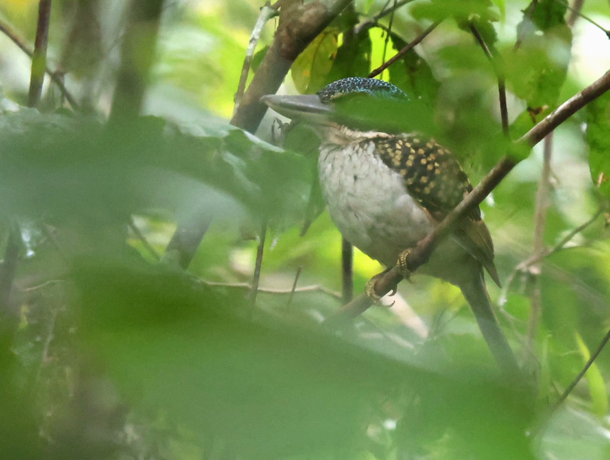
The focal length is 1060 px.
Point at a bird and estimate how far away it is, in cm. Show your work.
Position in the image: (398, 192)
Opposite edges: (320, 92), (517, 372)
Span in the image = sqrt((517 - 320)^2 + (372 - 92)^2) = 342 px
Actual span: about 17.0 cm
Distance = focal length * actual span / span in the image = 1060 * 17.0 / 342 = 52.7 cm
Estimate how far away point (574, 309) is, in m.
0.562
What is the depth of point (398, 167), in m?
0.528
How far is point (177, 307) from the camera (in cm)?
24.0
